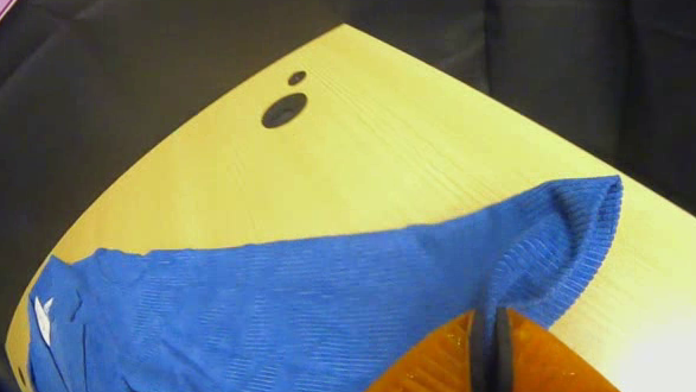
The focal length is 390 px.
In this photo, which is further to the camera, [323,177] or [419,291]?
[323,177]

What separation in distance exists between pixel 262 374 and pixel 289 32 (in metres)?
0.454

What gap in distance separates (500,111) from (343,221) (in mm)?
153

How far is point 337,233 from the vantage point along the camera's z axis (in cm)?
26.0

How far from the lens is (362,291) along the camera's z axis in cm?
21.4

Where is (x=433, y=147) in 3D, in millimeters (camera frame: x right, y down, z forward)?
(62, -40, 273)

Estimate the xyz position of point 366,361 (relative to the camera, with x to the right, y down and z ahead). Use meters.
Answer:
(0.003, 0.098, 0.185)

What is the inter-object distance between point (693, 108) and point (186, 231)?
0.697 m

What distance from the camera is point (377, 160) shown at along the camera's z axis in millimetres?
286

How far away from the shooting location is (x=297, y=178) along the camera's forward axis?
12.26 inches

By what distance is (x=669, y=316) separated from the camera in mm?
132

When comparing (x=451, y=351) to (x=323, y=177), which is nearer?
(x=451, y=351)

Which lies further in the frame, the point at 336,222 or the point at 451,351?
the point at 336,222

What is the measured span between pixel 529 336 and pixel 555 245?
7.0 centimetres

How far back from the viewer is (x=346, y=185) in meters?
0.283

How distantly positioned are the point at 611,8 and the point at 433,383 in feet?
2.054

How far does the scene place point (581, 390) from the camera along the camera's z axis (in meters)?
0.076

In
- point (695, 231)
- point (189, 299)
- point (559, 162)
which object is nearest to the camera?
point (695, 231)

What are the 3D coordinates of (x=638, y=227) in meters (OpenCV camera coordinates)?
(0.161, 0.024, 0.168)

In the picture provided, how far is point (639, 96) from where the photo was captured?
47.1 cm

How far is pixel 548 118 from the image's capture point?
2.183 ft

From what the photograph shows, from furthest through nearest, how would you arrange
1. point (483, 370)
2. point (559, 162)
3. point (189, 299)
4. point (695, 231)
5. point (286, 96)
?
point (286, 96) > point (189, 299) > point (559, 162) > point (695, 231) > point (483, 370)

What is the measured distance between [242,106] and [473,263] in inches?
13.73
